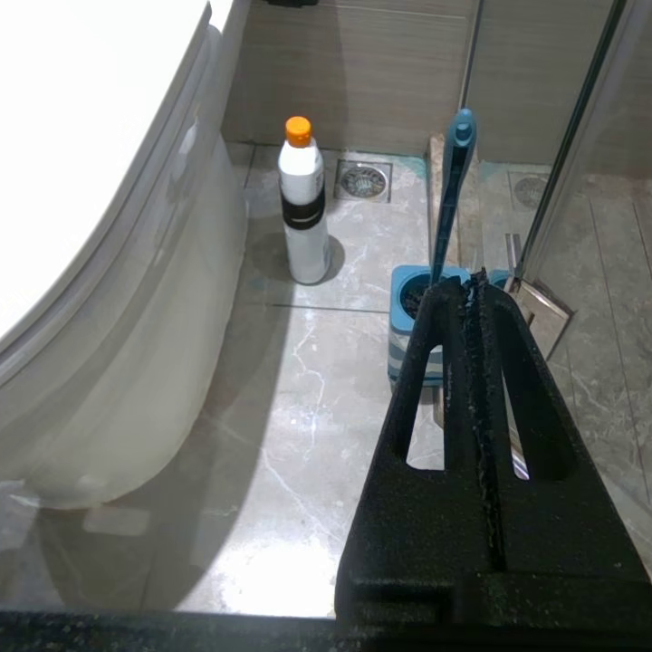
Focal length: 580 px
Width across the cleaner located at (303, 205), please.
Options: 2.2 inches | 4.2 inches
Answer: 2.2 inches
